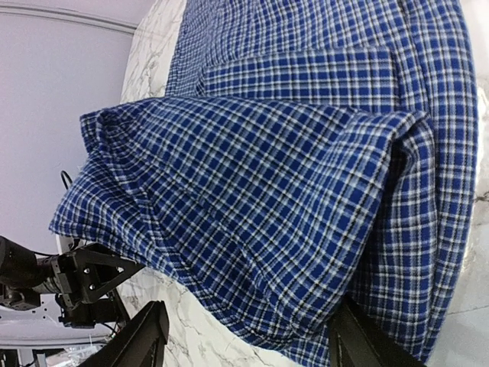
Query: How far forward, along the gripper's axis, is the cloth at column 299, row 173 from the tips of the jaws?
Result: 3.5 cm more.
Query: Along the gripper frame's vertical axis, how far is the cloth from where the gripper points?
Result: I'd say 4.4 cm up.
Query: Say whether the arm needs to shift left or right to align with the cloth.
Result: Easy: right.
